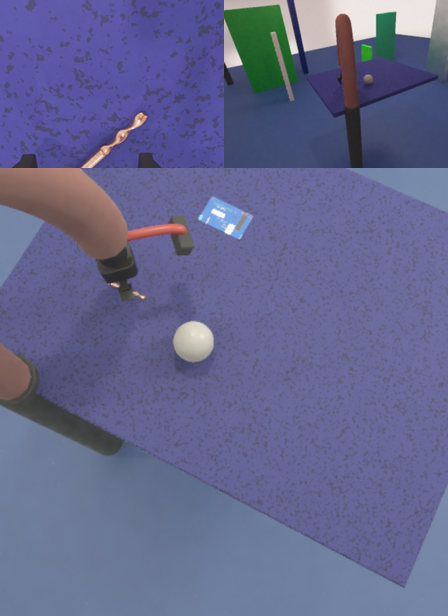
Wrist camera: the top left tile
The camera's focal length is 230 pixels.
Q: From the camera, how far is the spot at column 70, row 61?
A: 13.0cm
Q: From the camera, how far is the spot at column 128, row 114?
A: 14.5cm
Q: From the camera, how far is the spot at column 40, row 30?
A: 12.3cm
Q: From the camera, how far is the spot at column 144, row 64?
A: 13.1cm
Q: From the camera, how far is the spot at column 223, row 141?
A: 15.4cm
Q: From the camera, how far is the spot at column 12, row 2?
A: 11.7cm
